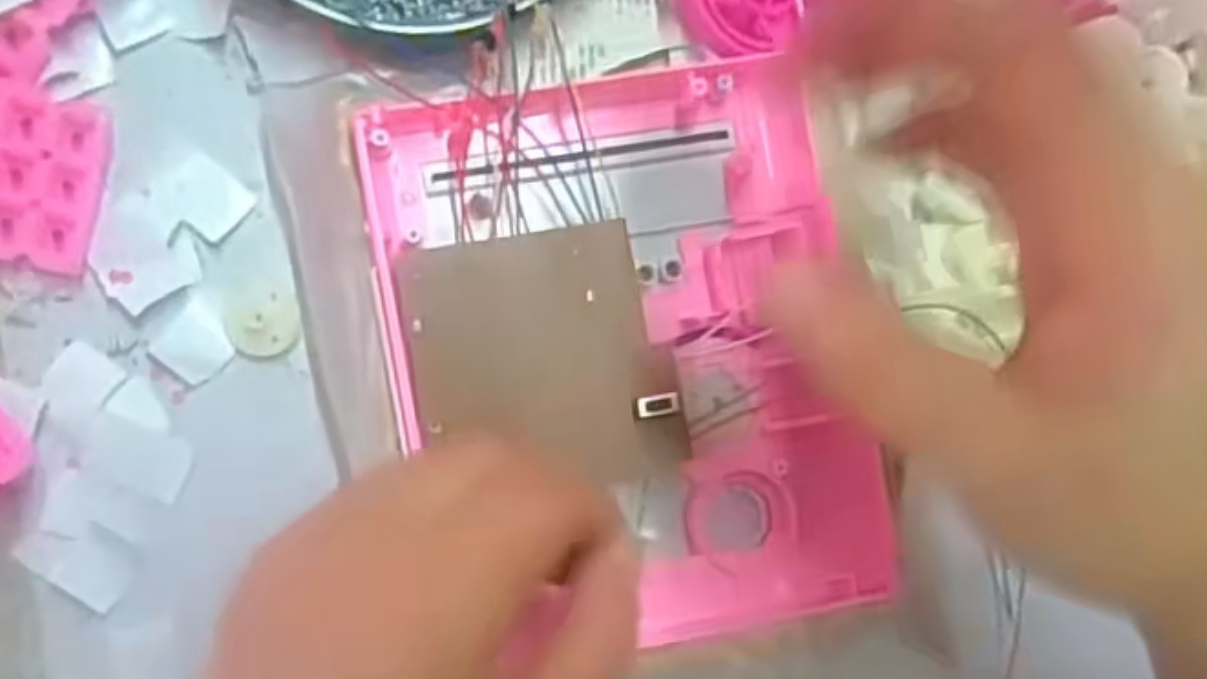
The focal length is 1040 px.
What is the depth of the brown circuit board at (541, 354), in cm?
29.3
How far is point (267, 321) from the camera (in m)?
0.317
